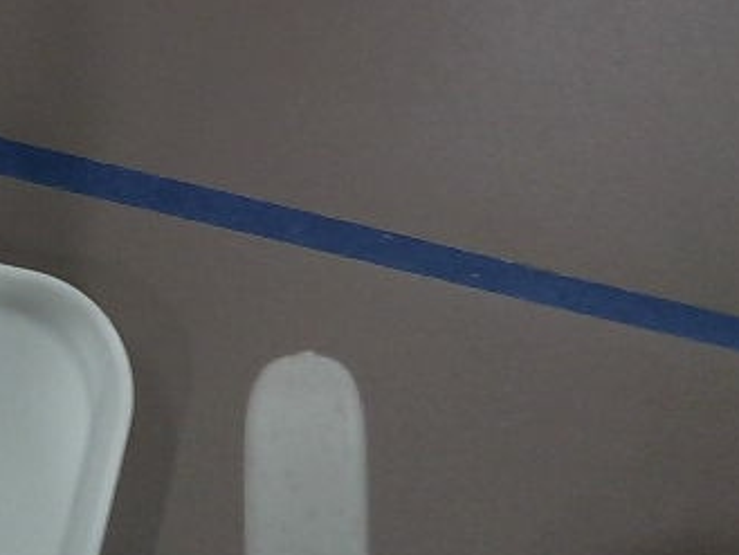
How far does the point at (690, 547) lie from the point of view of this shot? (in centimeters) 31.2 cm
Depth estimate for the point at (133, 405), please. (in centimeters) 27.5 cm
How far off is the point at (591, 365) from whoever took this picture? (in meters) 0.310 m
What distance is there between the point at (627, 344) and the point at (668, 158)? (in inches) 2.2 in
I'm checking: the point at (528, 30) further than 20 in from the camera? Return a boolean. False
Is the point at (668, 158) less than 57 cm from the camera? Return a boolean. True
